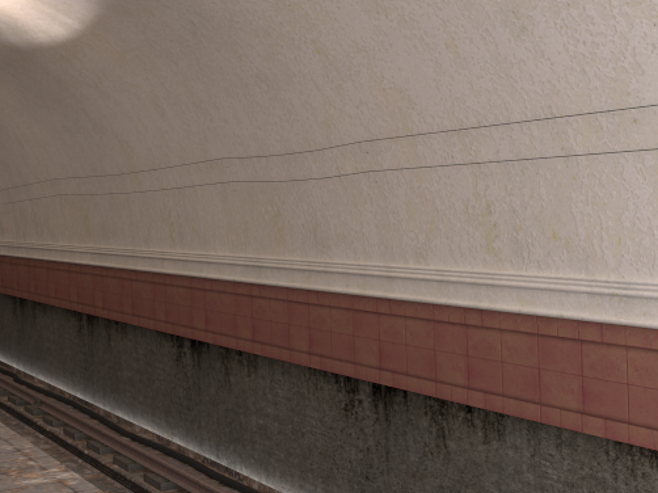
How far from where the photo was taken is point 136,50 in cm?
1116

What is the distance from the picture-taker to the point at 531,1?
20.9ft

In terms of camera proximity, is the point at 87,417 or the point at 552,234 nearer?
the point at 552,234

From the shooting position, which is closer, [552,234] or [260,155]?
[552,234]

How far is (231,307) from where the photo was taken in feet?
38.2

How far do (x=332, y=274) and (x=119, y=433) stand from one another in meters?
5.63

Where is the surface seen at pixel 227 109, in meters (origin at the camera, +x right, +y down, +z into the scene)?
(-0.92, -1.25, 10.54)

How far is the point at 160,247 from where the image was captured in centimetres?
1335

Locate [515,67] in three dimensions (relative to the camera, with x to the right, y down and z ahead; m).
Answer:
(1.11, -1.06, 6.84)

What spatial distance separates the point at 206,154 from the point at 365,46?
3780 mm

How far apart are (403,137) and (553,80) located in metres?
1.83

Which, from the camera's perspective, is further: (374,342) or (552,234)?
(374,342)

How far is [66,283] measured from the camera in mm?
17010

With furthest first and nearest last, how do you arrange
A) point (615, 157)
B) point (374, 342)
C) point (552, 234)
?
point (374, 342) > point (552, 234) > point (615, 157)

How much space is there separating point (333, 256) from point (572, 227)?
3.10 meters

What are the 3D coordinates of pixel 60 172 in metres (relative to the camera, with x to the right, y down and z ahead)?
(-3.72, -1.03, 16.22)

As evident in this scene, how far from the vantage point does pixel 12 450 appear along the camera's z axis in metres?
8.59

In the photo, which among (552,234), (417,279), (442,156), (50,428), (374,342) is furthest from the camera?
(50,428)

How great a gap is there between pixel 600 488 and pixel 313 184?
378 cm

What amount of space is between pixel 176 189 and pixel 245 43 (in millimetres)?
3477

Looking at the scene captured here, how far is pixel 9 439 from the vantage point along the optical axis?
354 inches

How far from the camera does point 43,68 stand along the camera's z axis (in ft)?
44.6

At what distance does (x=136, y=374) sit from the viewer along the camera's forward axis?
577 inches
